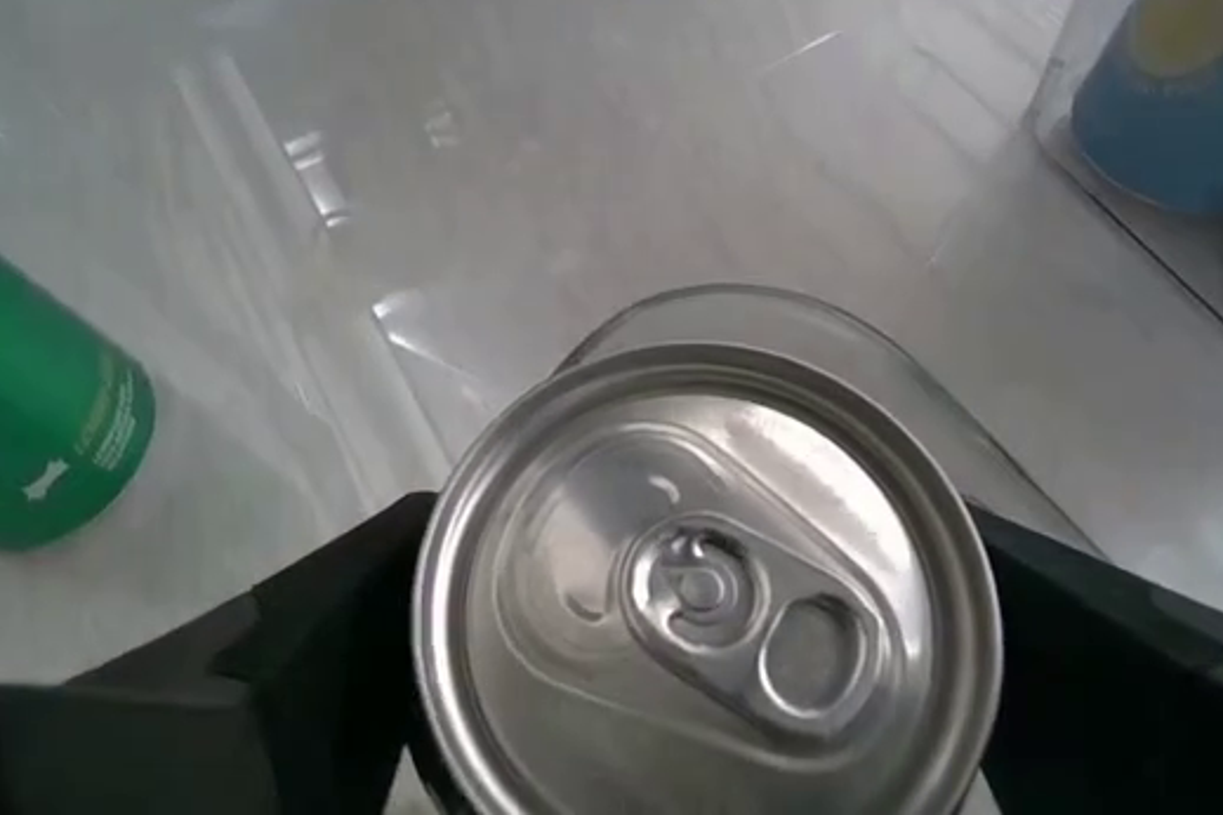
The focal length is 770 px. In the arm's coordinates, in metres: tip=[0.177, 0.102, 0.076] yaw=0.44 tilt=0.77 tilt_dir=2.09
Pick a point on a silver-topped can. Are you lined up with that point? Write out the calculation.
Silver-topped can: pixel (705, 637)
Going straight down, the gripper lands at: (680, 522)
Offset right in the image ~ 0.001 m
Offset up in the image ~ -0.018 m
Image right, in the arm's axes = (cos(yaw), sin(yaw)) = (cos(0.44), sin(0.44)) = (0.905, 0.426)
Image up, in the arm's axes = (-sin(yaw), cos(yaw)) = (-0.426, 0.905)
Move = offset right * image right + offset up * image up = 0.001 * (0.905, 0.426) + (-0.018) * (-0.426, 0.905) = (0.009, -0.016) m
New position = tip + move = (0.177, 0.102) + (0.009, -0.016) = (0.186, 0.086) m
Distance to move = sqrt(0.009**2 + (-0.016)**2) = 0.018 m
Lined up (within 0.02 m)? 0.018 < 0.02, so yes
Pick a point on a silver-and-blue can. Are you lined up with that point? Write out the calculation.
Silver-and-blue can: pixel (1202, 111)
Going straight down, the gripper lands at: (680, 522)
Offset right in the image ~ 0.139 m
Offset up in the image ~ 0.119 m
Image right, in the arm's axes = (cos(yaw), sin(yaw)) = (cos(0.44), sin(0.44)) = (0.905, 0.426)
Image up, in the arm's axes = (-sin(yaw), cos(yaw)) = (-0.426, 0.905)
Move = offset right * image right + offset up * image up = 0.139 * (0.905, 0.426) + 0.119 * (-0.426, 0.905) = (0.075, 0.167) m
New position = tip + move = (0.177, 0.102) + (0.075, 0.167) = (0.252, 0.269) m
Distance to move = sqrt(0.075**2 + 0.167**2) = 0.183 m
Lined up (within 0.02 m)? 0.183 >= 0.02, so no
